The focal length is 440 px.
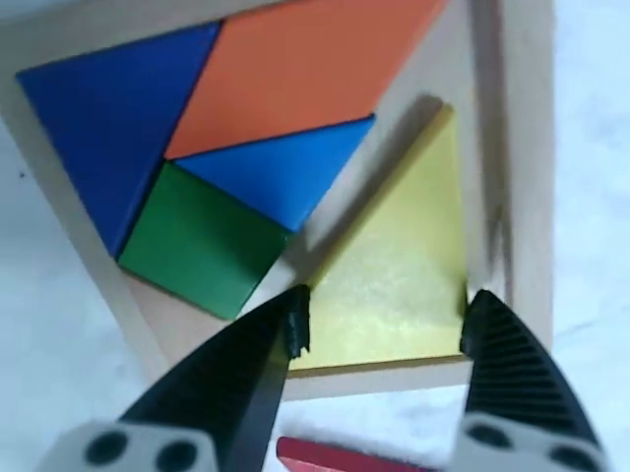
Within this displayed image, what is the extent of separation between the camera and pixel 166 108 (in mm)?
118

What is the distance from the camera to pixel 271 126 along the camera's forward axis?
0.390 ft

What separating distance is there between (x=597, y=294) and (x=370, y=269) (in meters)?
0.073

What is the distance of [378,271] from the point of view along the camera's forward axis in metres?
0.142

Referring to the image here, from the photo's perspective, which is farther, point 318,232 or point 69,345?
point 69,345

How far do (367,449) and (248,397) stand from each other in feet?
0.405

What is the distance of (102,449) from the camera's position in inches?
2.88

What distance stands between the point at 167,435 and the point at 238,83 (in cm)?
8.3

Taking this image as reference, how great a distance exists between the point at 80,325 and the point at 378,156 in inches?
5.02

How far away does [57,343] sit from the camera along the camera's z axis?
174 mm

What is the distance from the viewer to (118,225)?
13.9cm

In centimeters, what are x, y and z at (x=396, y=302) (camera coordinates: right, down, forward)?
(2.4, 2.2, 14.8)

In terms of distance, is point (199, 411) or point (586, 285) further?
point (586, 285)

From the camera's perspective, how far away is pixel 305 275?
152 millimetres

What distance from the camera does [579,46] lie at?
0.354 ft

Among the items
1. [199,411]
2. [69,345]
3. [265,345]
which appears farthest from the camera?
[69,345]

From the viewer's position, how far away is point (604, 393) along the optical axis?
0.165 m

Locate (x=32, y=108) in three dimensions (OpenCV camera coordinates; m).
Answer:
(-0.080, -0.035, 0.122)

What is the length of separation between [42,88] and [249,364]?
0.301 feet

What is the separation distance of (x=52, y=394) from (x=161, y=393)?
136 millimetres

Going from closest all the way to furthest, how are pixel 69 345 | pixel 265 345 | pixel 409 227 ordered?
pixel 265 345, pixel 409 227, pixel 69 345

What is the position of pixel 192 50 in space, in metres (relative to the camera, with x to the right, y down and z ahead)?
(-0.033, -0.046, 0.110)
